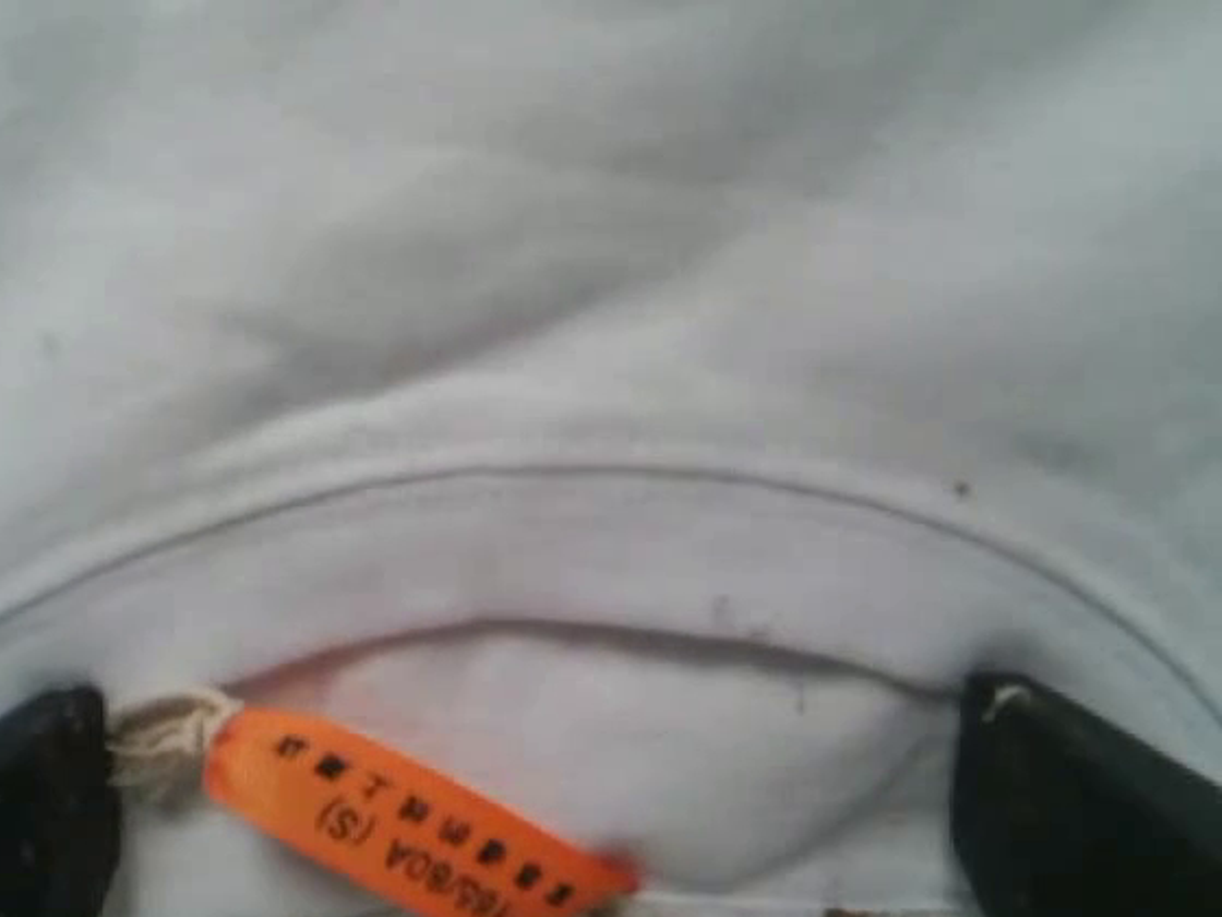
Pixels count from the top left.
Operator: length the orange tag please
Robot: 0.045 meters
